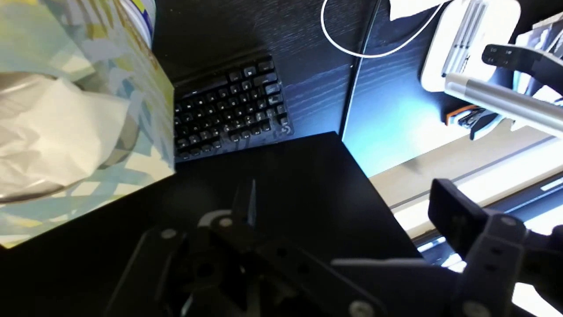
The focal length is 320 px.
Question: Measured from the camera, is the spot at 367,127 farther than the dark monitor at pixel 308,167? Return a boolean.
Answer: true

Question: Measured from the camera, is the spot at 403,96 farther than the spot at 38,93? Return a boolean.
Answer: true

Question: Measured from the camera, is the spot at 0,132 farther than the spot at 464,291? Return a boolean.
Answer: true

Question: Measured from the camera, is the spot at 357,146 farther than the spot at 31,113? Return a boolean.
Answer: true

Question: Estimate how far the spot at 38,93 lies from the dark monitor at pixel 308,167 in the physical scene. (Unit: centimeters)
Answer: 34.5 cm

